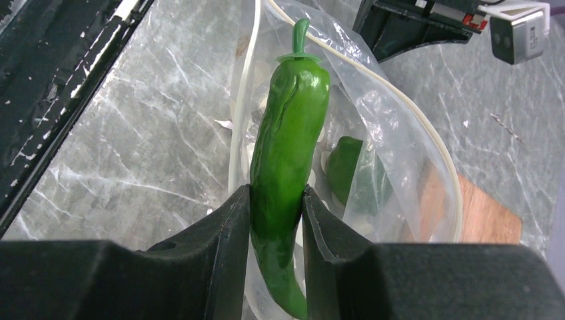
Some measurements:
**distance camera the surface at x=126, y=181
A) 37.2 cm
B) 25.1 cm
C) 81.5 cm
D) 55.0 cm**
B

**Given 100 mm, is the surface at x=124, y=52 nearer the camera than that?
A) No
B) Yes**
A

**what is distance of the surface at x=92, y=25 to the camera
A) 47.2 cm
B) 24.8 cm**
B

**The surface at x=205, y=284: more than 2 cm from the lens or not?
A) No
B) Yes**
B

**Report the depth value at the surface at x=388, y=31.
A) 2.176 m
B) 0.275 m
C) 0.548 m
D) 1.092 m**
B

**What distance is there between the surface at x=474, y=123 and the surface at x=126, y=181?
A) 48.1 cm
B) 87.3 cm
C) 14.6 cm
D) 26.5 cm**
A

